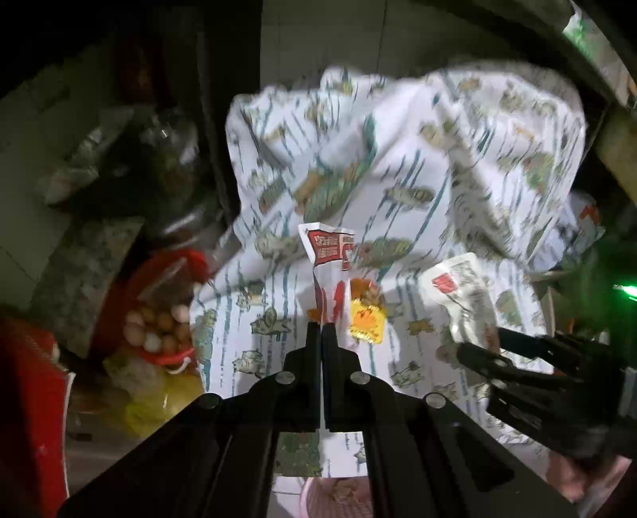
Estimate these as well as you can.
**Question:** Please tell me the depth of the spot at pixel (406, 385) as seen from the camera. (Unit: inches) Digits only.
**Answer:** 11

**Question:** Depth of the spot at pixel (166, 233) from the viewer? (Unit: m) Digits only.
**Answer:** 0.43

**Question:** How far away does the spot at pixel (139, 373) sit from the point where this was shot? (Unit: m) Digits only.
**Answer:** 0.35

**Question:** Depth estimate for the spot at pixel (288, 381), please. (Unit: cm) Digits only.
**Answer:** 8

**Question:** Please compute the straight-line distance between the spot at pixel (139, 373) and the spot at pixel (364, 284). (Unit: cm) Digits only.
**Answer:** 45

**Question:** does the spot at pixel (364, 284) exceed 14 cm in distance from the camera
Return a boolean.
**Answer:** true

